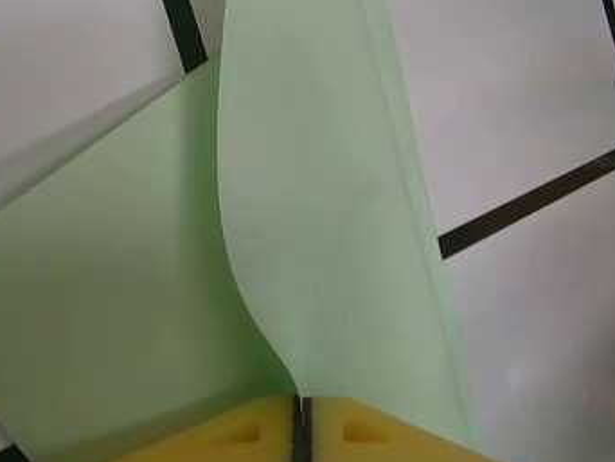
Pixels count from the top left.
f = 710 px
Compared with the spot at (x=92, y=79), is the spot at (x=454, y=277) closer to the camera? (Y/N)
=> N.
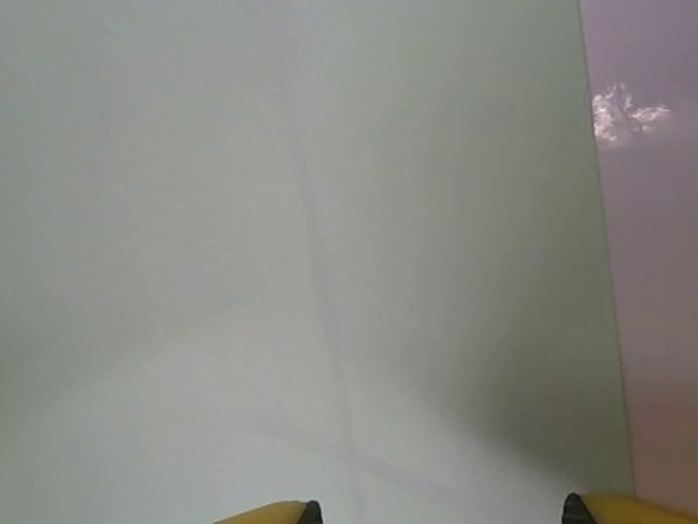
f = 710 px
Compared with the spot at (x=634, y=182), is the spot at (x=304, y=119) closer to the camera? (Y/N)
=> N.
